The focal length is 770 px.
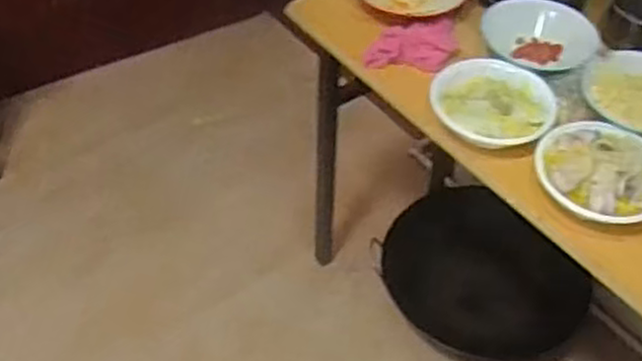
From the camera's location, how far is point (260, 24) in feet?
7.126

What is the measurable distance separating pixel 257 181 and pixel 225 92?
28.3cm

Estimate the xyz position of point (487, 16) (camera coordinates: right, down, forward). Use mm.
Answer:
(251, -248, 1145)

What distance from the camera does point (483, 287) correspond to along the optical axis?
70.77 inches

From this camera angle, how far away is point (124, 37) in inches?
82.50

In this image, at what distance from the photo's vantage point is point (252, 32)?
7.090 feet

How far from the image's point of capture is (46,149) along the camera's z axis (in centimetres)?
197.3

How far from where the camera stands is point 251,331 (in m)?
1.609

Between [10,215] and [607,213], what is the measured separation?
146.0 centimetres

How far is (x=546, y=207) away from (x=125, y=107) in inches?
54.53

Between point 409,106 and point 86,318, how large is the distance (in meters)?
1.002

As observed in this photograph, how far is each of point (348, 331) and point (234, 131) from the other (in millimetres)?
694

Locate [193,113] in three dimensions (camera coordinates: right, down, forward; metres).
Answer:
(-0.342, -0.180, 2.097)

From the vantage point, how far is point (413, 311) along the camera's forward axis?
1.891m

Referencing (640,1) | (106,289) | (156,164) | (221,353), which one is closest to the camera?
(640,1)

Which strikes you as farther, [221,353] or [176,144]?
[176,144]

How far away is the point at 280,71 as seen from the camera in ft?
6.991

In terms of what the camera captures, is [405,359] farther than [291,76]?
No

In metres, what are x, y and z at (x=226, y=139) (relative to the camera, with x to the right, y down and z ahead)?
(-0.252, -0.109, 2.068)

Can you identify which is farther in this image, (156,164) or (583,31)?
(156,164)

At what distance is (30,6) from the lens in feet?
6.391

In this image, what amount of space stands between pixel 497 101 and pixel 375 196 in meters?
0.857

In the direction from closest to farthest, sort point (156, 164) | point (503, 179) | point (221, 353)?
point (503, 179)
point (221, 353)
point (156, 164)
